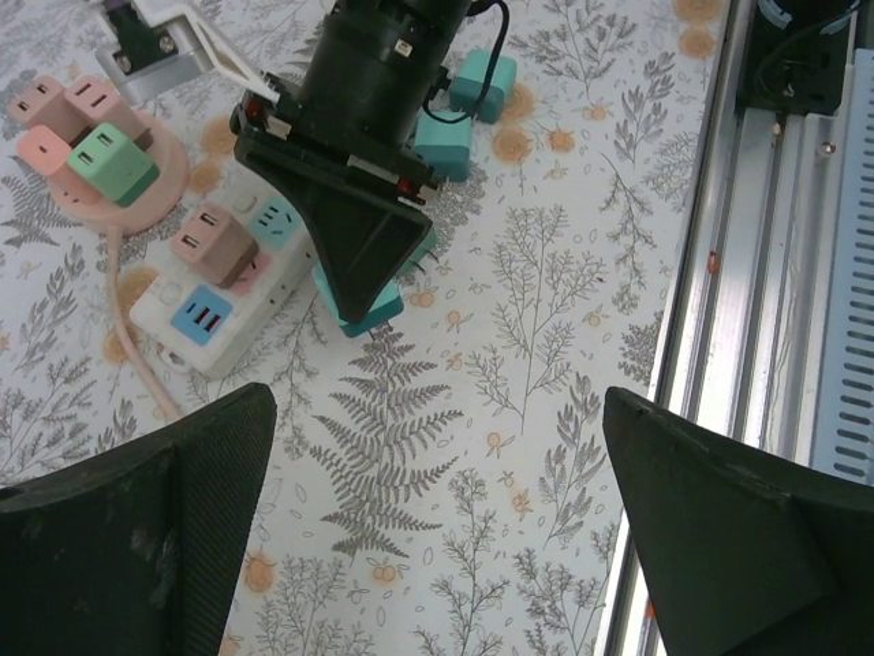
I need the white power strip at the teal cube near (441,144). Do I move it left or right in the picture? Right
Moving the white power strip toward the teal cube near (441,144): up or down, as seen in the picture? Up
